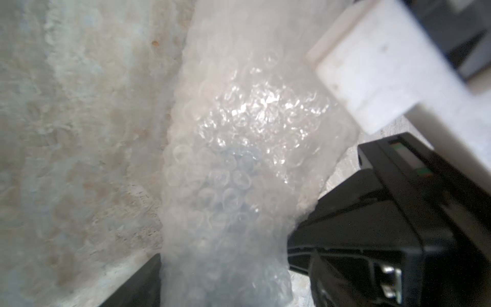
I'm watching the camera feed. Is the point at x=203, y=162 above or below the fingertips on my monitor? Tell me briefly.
The point at x=203, y=162 appears above the fingertips in the image.
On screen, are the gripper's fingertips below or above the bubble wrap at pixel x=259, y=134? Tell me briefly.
The gripper's fingertips appear below the bubble wrap at pixel x=259, y=134 in the photo.
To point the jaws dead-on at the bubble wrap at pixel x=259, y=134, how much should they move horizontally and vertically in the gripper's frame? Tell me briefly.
Move the gripper 0.7 centimetres right and 6.4 centimetres up.
